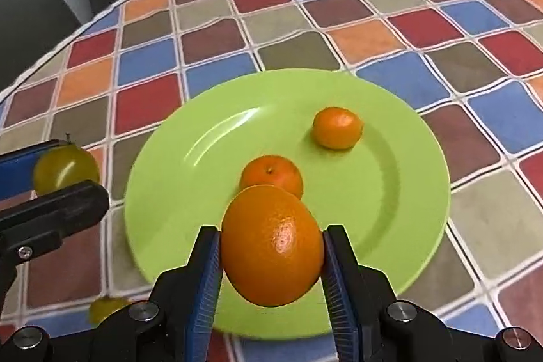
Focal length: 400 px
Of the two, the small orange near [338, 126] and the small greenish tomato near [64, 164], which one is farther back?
small orange
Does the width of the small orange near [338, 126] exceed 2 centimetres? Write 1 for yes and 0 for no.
1
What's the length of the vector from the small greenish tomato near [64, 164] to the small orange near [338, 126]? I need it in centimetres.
18.4
